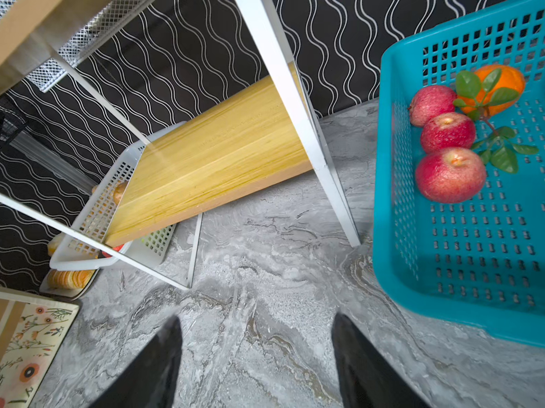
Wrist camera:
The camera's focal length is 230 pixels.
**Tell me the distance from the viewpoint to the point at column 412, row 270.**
24.1 cm.

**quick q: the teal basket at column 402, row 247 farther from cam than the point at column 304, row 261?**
No.

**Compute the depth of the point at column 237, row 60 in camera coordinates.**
45.2 cm.

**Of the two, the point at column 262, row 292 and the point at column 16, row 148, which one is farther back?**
The point at column 16, row 148.

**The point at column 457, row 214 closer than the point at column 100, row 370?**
Yes.

